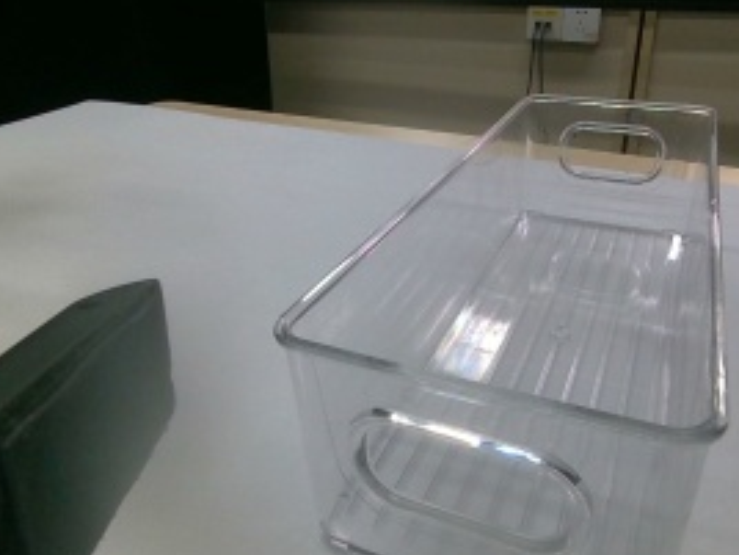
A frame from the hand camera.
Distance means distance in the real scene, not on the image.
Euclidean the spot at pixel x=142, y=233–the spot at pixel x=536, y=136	0.24 m.
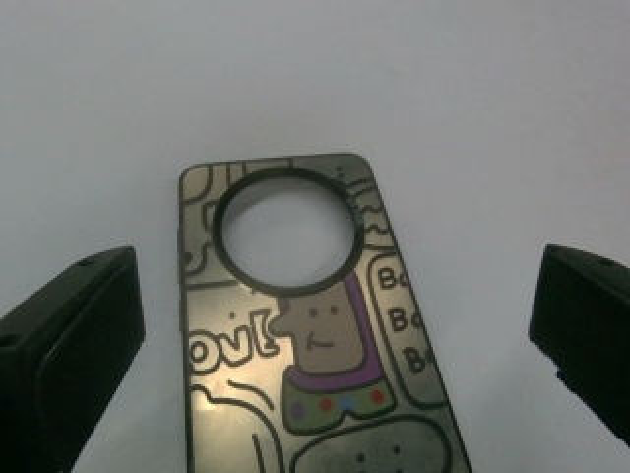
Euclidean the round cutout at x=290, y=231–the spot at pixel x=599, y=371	0.11 m.
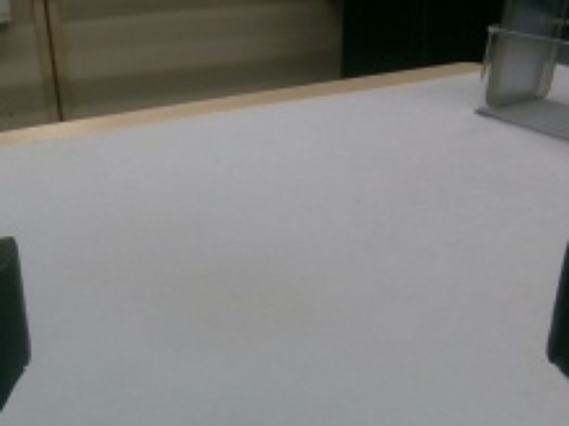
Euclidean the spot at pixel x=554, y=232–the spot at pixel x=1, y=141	0.41 m.
